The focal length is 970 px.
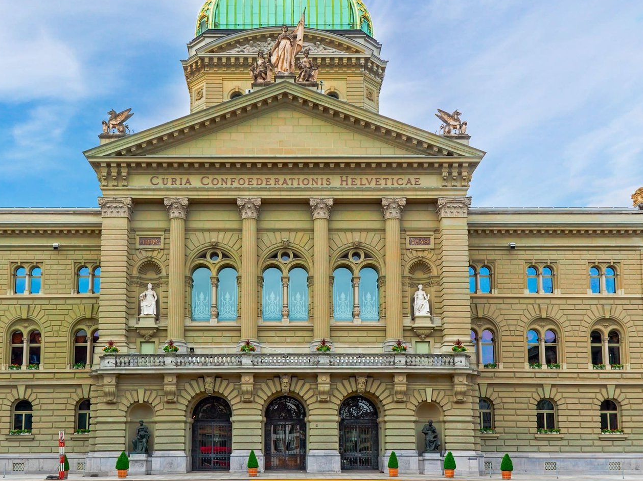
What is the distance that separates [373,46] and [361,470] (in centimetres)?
3364

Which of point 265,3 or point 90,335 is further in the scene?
point 265,3

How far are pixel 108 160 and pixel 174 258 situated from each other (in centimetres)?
701

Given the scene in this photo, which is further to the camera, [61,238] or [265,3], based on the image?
[265,3]

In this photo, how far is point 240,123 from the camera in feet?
190

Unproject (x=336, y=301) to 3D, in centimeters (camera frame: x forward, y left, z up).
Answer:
(5800, -90, -364)

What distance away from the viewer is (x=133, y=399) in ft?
179

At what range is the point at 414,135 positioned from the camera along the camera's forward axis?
189 feet

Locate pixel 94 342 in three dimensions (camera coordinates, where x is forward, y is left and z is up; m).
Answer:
(62.57, 14.78, -6.62)

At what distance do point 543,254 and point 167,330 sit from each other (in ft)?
83.3

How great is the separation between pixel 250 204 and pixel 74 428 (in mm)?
18637

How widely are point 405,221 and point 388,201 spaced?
1.89 m

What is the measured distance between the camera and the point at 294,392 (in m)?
55.1

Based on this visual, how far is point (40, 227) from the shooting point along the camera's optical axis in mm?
62427

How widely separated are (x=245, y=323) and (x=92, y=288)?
13022 millimetres

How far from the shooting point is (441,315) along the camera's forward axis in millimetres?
57312

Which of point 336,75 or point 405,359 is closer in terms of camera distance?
point 405,359

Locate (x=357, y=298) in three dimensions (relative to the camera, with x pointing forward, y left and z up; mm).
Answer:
(57916, -2148, -3448)

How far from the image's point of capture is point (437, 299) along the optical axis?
57792 millimetres

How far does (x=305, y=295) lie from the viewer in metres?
58.0

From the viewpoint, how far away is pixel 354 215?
5849 cm
